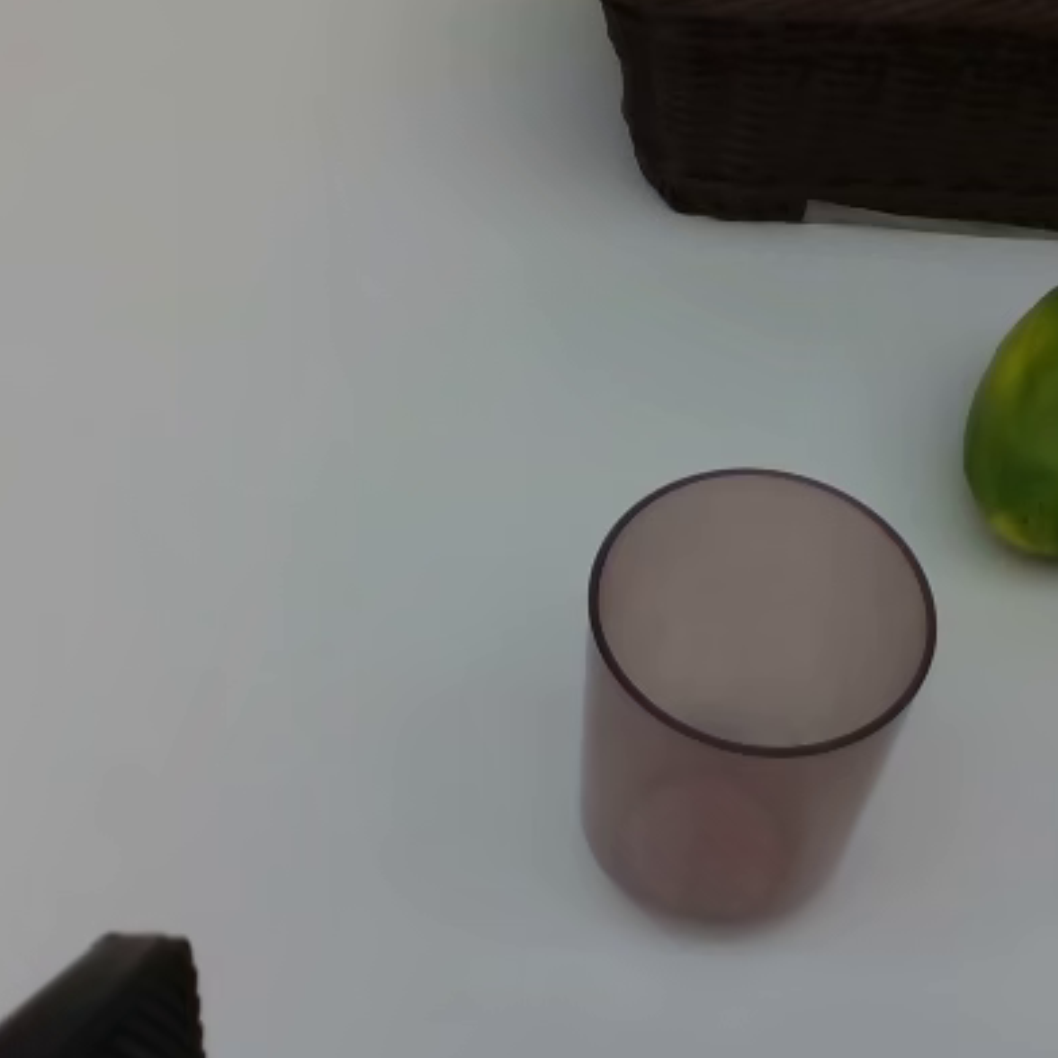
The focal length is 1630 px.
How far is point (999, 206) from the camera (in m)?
0.533
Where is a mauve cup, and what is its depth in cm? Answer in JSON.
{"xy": [759, 608], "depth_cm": 37.1}
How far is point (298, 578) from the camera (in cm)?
44.4
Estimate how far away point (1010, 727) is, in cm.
43.4
